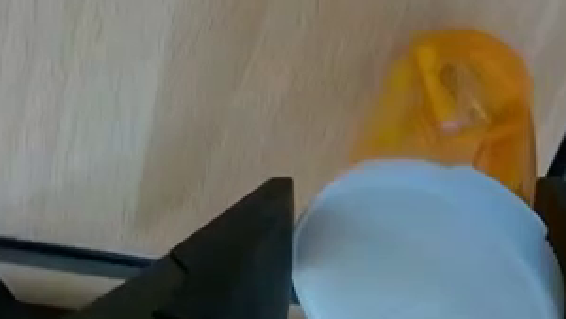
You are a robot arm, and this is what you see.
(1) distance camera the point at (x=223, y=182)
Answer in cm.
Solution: ~17.1 centimeters
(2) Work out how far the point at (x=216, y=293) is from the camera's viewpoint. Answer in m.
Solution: ~0.069 meters
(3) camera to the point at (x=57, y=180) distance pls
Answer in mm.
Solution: ~171 millimeters
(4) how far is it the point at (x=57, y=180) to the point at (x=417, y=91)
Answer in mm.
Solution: ~98 millimeters
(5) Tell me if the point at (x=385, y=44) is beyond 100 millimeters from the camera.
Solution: Yep
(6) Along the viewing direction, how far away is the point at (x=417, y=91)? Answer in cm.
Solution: ~14.0 centimeters
